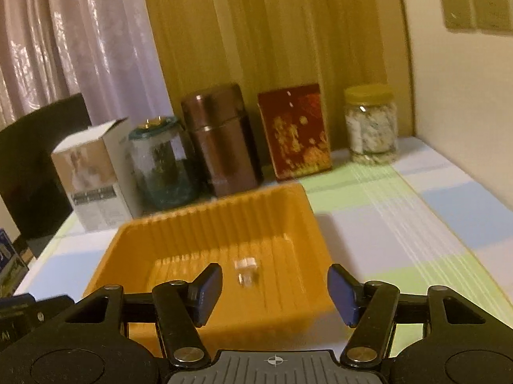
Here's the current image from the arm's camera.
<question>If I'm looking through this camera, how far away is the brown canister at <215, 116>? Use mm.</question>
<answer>About 467 mm.</answer>
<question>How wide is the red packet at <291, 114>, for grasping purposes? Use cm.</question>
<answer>About 10.3 cm.</answer>
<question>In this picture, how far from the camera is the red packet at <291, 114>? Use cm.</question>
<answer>About 48.0 cm.</answer>
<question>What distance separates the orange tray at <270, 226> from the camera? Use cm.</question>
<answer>About 39.6 cm.</answer>
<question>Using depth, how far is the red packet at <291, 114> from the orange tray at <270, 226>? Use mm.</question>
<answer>About 200 mm.</answer>
